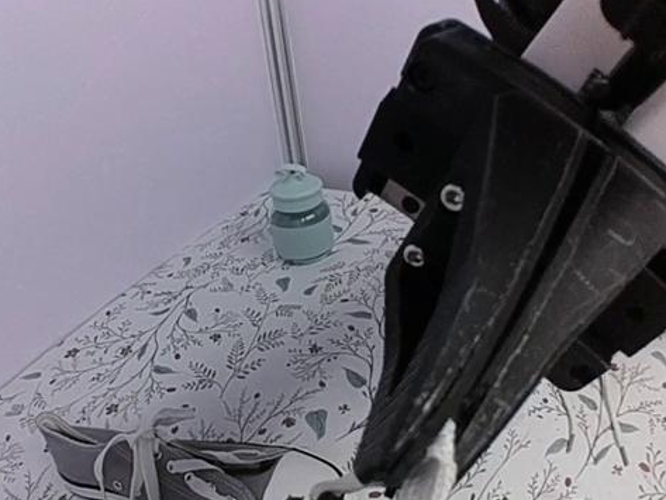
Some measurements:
[INFO] farther from viewpoint the spot at x=259, y=213 vs the spot at x=478, y=275: The spot at x=259, y=213.
[INFO] distance between the spot at x=259, y=213 and the spot at x=365, y=262: 240 mm.
[INFO] the spot at x=663, y=461 to the spot at x=124, y=441 dist: 423 mm.
[INFO] depth reading for the spot at x=663, y=461: 301 mm.
[INFO] the spot at x=31, y=489 camera depth: 333 mm.
